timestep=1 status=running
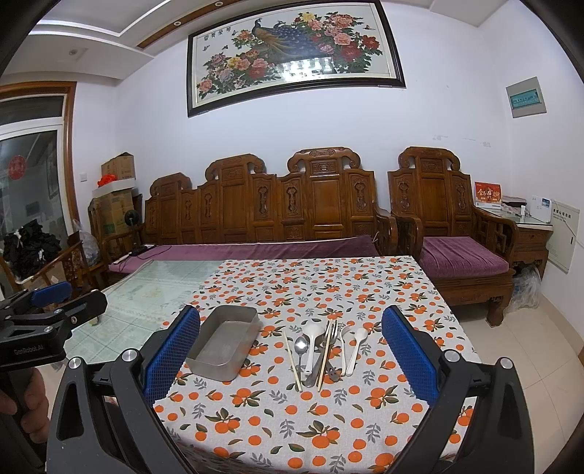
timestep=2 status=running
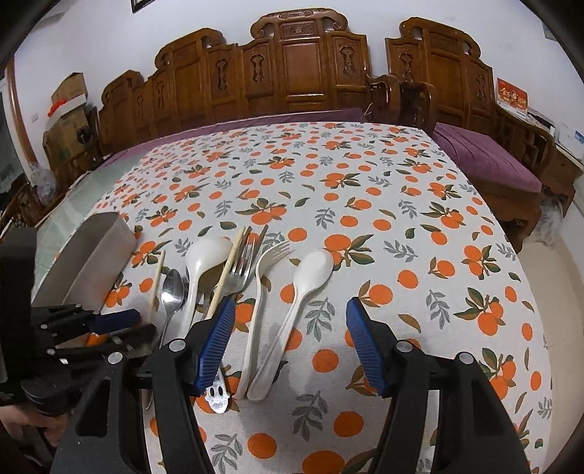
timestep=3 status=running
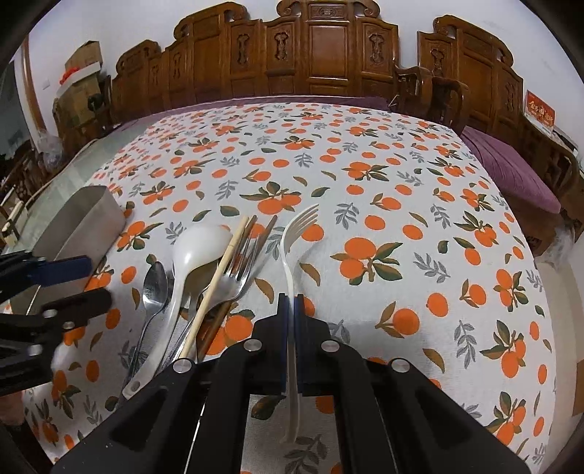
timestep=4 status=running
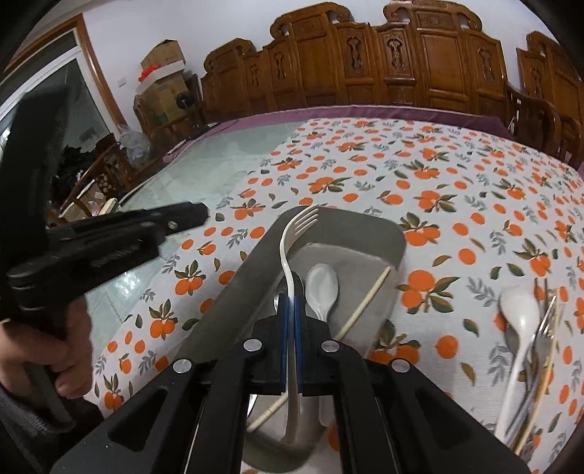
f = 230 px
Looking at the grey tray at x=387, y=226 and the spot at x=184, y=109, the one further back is the spot at x=184, y=109.
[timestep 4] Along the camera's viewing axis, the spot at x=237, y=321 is 0.20 m out.
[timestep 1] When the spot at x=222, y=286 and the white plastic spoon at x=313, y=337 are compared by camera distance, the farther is the spot at x=222, y=286.
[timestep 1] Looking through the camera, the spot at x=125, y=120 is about 1.75 m away.
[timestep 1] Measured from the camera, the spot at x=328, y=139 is 1.48 m away.
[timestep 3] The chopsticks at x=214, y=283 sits 0.14 m from the camera.
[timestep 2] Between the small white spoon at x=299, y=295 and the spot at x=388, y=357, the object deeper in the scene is the small white spoon at x=299, y=295.
